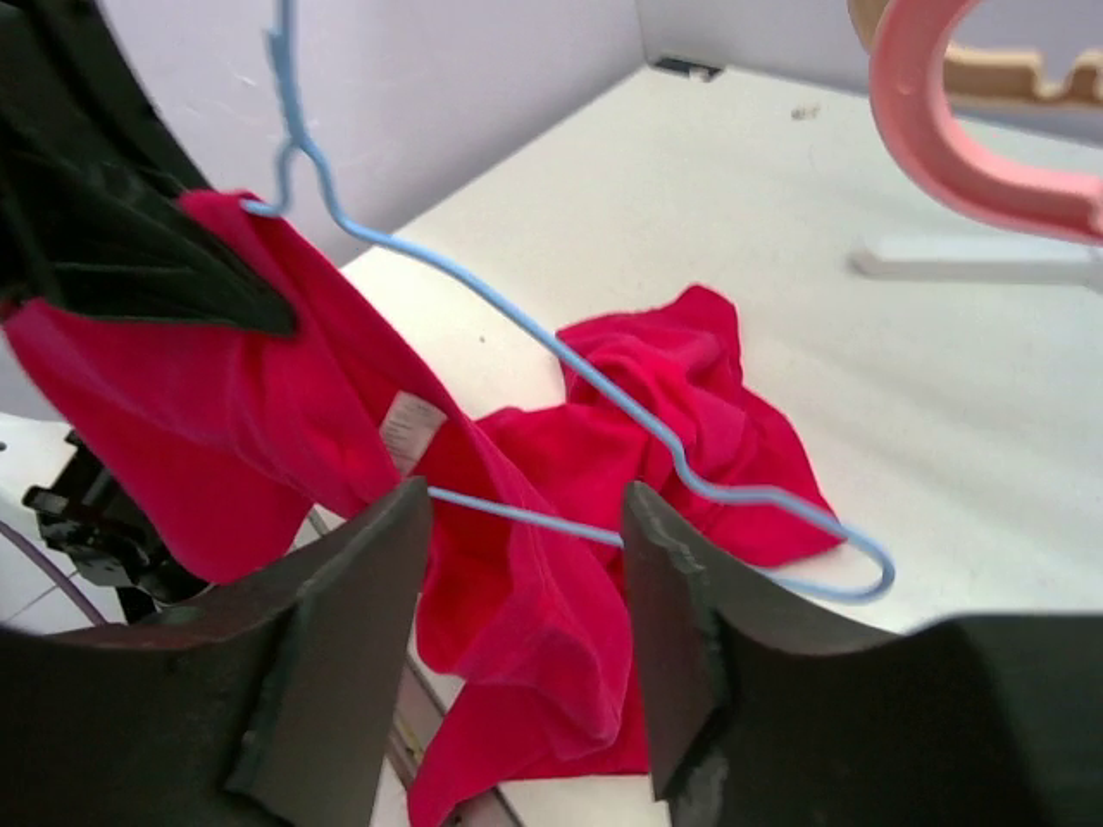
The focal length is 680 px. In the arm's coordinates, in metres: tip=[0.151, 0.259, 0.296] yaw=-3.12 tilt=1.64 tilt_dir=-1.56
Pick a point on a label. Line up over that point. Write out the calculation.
Label: pixel (411, 422)
Going straight down, the gripper lands at: (687, 813)
Error right in the picture ≈ -0.069 m
Error up in the picture ≈ 0.092 m
Picture right, in the arm's axes = (cos(yaw), sin(yaw)) = (cos(-3.12), sin(-3.12)) = (-1.000, -0.022)
Picture up, in the arm's axes = (-sin(yaw), cos(yaw)) = (0.022, -1.000)
Move = error right × picture right + error up × picture up = -0.069 × (-1.000, -0.022) + 0.092 × (0.022, -1.000) = (0.071, -0.090) m
New position = tip + move = (0.151, 0.259) + (0.071, -0.090) = (0.222, 0.169) m
Length of the move = √(0.071² + (-0.090)²) = 0.115 m
Lined up before moving (within 0.02 m)? 0.115 ≥ 0.02, so no
